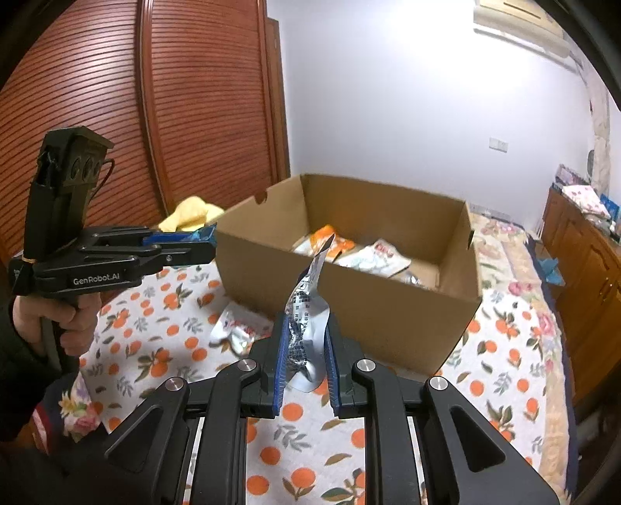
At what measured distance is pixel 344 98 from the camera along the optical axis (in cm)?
171.0

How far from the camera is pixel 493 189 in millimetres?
1486

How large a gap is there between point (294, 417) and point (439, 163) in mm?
2061

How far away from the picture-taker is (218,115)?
876 mm

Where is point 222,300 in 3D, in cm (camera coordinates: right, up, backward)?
(-12.3, -6.4, -34.2)

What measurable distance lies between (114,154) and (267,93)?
85.4 centimetres

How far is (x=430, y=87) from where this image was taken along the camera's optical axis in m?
1.316

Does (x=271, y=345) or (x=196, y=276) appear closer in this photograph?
(x=271, y=345)

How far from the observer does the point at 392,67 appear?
4.465ft

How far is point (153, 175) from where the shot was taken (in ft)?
2.438

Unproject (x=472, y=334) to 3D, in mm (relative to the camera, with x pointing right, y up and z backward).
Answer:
(224, -103, -249)

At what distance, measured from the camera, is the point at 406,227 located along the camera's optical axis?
38.1 cm

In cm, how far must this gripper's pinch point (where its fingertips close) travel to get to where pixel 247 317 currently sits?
18.6

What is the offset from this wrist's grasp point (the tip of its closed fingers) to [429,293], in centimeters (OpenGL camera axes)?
(9.5, 0.9, -3.4)

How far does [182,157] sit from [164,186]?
0.459 feet

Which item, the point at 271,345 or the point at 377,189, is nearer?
the point at 271,345

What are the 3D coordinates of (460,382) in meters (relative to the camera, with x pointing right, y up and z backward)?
(0.176, -0.140, -0.200)

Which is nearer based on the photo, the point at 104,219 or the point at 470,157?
the point at 104,219

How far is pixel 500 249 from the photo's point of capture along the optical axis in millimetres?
855

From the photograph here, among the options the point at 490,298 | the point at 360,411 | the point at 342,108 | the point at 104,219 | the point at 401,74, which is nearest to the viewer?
the point at 360,411

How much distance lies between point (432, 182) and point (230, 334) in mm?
2046

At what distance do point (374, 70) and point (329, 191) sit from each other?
5.941ft

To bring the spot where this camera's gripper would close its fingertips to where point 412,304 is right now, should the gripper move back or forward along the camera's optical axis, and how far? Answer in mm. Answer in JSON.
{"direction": "forward", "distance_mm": 49}

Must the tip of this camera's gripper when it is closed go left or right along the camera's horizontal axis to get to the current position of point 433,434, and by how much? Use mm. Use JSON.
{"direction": "right", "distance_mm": 36}

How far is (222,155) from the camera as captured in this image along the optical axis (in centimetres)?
97.6

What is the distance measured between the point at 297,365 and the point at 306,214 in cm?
38.5

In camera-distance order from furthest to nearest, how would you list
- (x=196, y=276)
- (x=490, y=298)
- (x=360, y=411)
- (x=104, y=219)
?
(x=104, y=219), (x=196, y=276), (x=490, y=298), (x=360, y=411)
